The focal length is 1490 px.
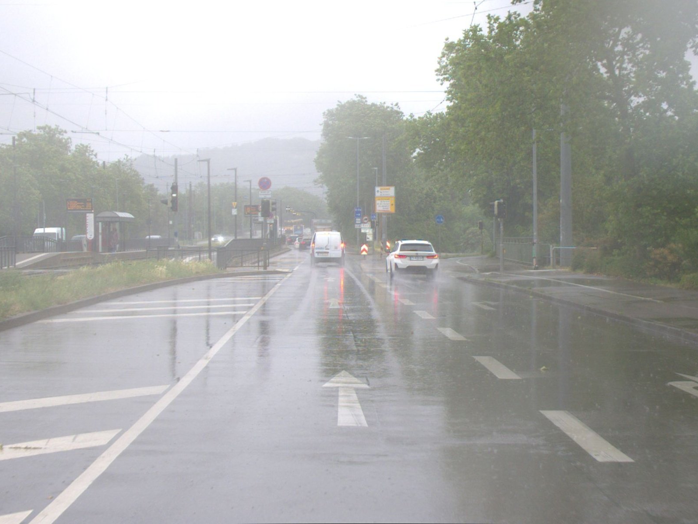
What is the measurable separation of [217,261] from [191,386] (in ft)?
123

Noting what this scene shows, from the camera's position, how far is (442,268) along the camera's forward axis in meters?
54.6

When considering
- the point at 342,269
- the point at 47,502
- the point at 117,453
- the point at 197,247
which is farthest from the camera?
the point at 342,269

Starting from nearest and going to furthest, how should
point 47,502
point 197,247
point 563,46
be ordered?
1. point 47,502
2. point 563,46
3. point 197,247

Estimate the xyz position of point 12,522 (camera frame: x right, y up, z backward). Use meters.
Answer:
(-1.77, -1.36, -7.85)

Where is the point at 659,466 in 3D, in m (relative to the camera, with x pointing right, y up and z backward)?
(2.09, -1.36, -10.03)

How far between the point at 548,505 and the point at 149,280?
3194 centimetres

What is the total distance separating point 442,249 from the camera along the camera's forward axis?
54452mm

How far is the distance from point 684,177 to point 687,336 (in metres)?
23.8

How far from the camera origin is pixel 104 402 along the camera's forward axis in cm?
1366

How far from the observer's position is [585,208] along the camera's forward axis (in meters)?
65.1

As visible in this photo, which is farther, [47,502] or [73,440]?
[73,440]

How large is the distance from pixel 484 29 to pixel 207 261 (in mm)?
12862

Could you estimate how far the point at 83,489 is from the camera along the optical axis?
353 inches

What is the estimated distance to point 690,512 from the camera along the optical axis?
8455 mm

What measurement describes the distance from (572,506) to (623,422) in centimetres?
424

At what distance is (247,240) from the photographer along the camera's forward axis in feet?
245

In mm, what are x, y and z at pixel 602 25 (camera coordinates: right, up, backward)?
(6642, 6137, -39052)

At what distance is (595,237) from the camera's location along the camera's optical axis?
63.5 metres

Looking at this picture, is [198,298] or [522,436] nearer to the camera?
[522,436]

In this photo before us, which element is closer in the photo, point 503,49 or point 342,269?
point 503,49

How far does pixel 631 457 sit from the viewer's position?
10611 mm

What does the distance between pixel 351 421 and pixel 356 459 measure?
1.88 metres
